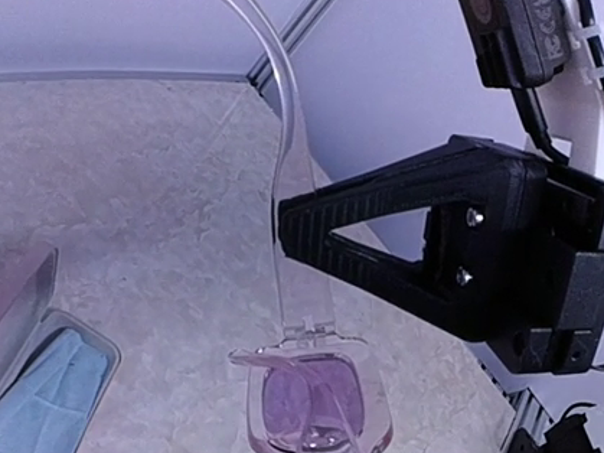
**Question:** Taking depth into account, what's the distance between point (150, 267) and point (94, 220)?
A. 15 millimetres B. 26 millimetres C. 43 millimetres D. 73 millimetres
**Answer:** D. 73 millimetres

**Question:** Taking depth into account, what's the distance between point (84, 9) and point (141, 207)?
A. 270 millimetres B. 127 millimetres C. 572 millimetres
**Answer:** A. 270 millimetres

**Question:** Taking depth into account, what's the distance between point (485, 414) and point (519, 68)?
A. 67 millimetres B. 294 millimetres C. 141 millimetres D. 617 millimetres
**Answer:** D. 617 millimetres

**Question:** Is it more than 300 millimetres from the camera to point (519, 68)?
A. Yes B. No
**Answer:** B. No

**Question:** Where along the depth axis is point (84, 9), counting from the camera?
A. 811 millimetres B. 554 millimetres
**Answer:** B. 554 millimetres

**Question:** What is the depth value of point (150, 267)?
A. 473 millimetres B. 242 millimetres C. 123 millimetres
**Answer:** A. 473 millimetres

